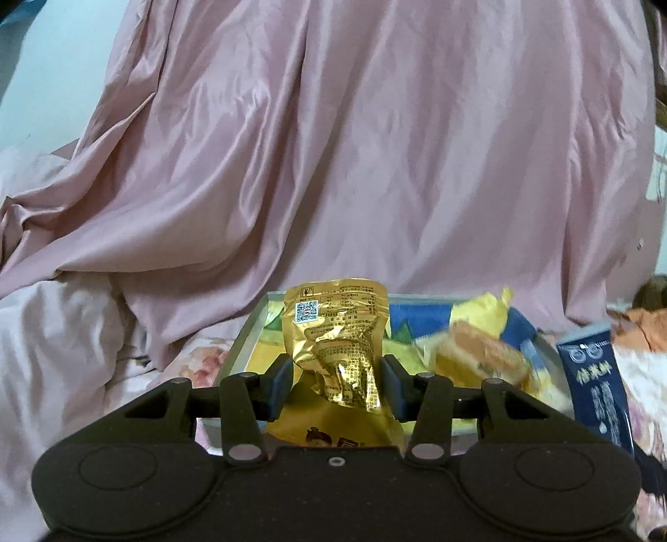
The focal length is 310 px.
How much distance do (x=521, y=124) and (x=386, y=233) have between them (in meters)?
0.296

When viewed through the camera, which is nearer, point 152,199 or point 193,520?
point 193,520

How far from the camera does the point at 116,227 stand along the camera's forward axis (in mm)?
254

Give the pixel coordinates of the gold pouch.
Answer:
[338,334]

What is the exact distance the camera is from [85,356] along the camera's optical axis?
24.8 centimetres

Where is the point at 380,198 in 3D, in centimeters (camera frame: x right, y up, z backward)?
(7.0, 14.0, -48.1)

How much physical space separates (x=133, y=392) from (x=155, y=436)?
346mm

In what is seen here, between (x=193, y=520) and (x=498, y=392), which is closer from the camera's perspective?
(x=193, y=520)

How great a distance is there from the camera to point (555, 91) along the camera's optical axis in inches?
13.98

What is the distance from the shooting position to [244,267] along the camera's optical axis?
43.1 centimetres

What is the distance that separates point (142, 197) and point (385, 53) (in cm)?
44.3

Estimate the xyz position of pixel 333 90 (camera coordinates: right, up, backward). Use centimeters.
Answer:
(-0.5, 25.9, -35.5)

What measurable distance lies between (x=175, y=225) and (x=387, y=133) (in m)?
0.351

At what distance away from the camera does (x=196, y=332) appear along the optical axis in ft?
1.243

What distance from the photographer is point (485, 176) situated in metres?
0.424

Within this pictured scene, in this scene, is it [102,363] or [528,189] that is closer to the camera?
[102,363]

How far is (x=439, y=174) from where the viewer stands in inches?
17.27

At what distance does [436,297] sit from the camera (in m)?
0.434
